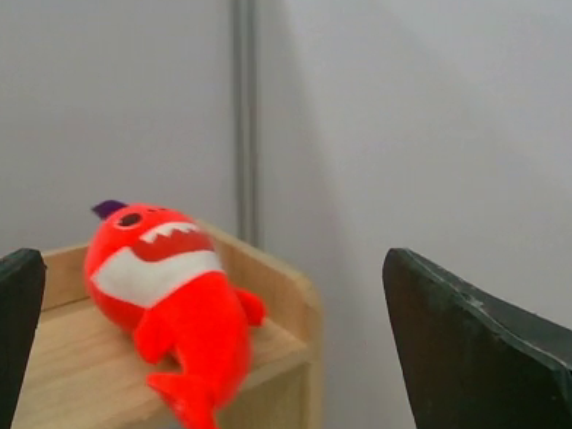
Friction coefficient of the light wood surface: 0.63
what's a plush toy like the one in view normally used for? playing or cuddling
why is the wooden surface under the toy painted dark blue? It isn't dark blue, it's a light wood colour.
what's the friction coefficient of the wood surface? The wood surface's friction coefficient is 0.63.
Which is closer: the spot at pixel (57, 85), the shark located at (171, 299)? the shark located at (171, 299)
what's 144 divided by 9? 16
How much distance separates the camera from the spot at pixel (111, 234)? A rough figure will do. 45 cm
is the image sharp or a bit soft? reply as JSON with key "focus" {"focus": "a bit soft"}
